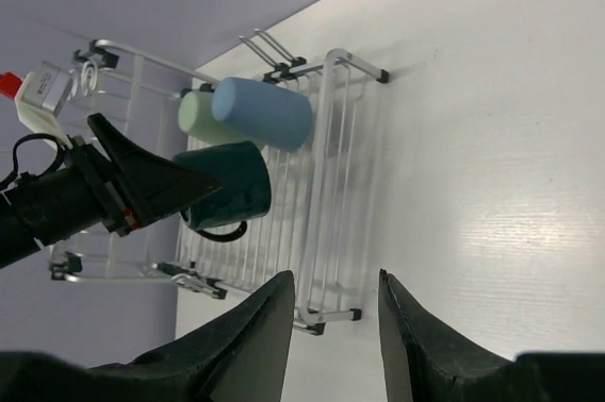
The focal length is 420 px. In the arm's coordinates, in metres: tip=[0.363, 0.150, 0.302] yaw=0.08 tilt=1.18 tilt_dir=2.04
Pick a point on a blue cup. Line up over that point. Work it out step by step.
Blue cup: at (266, 113)
Where the gripper would land: (574, 288)
Offset right in the picture ≈ -0.283 m
Offset up in the picture ≈ 0.205 m
Picture right, in the arm's axes = (cos(yaw), sin(yaw)) = (cos(0.08), sin(0.08)) = (0.997, 0.080)
Picture up, in the arm's axes = (-sin(yaw), cos(yaw)) = (-0.080, 0.997)
Move = offset right × picture right + offset up × picture up = -0.283 × (0.997, 0.080) + 0.205 × (-0.080, 0.997) = (-0.299, 0.182) m
New position = tip + move = (0.363, 0.150) + (-0.299, 0.182) = (0.064, 0.332) m
Length of the move = √((-0.299)² + 0.182²) = 0.350 m
Lined up before moving (within 0.02 m)? 0.350 ≥ 0.02, so no
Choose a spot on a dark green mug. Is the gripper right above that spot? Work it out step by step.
Dark green mug: at (245, 198)
Where the gripper would land: (574, 288)
Offset right in the picture ≈ -0.268 m
Offset up in the picture ≈ 0.095 m
Picture right, in the arm's axes = (cos(yaw), sin(yaw)) = (cos(0.08), sin(0.08)) = (0.997, 0.080)
Picture up, in the arm's axes = (-sin(yaw), cos(yaw)) = (-0.080, 0.997)
Move = offset right × picture right + offset up × picture up = -0.268 × (0.997, 0.080) + 0.095 × (-0.080, 0.997) = (-0.275, 0.073) m
New position = tip + move = (0.363, 0.150) + (-0.275, 0.073) = (0.088, 0.223) m
Length of the move = √((-0.275)² + 0.073²) = 0.285 m
Lined up (within 0.02 m)? 0.285 ≥ 0.02, so no
